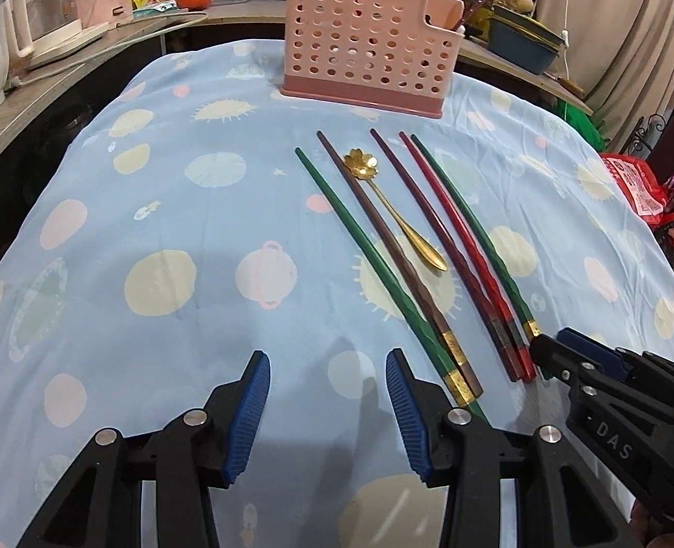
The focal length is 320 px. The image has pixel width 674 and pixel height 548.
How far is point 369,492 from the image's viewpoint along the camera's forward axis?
4.56 inches

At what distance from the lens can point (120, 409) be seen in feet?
0.381

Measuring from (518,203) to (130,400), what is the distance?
32.2 centimetres

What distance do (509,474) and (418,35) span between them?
0.344 meters

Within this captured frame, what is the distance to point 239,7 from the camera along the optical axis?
549 millimetres

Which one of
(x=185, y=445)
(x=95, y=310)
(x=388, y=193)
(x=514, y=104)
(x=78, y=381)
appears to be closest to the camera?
(x=185, y=445)

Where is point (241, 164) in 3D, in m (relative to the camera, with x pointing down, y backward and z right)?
(-0.085, -0.227, -0.073)

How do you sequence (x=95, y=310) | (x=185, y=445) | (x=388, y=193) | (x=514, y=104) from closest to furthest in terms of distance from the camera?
(x=185, y=445) → (x=95, y=310) → (x=388, y=193) → (x=514, y=104)

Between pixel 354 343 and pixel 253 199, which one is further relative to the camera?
pixel 253 199

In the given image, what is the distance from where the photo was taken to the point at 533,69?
59.3 centimetres

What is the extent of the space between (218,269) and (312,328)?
0.212 feet

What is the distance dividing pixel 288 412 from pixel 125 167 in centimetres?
22.9

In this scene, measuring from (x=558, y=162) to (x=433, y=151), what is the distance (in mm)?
197

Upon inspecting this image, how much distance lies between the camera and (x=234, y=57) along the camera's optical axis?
339mm

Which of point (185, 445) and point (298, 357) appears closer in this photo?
point (185, 445)

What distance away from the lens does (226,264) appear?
6.91 inches

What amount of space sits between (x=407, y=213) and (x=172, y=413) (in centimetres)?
19.3

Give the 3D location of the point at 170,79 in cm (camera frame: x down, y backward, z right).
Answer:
(-24.5, -30.2, -20.7)

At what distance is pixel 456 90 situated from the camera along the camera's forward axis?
363 mm

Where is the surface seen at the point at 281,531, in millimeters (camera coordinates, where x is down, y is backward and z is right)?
(109, -100, -22)

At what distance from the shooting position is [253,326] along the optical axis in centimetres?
15.7

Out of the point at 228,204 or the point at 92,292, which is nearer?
the point at 92,292

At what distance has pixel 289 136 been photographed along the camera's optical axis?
25.3 centimetres
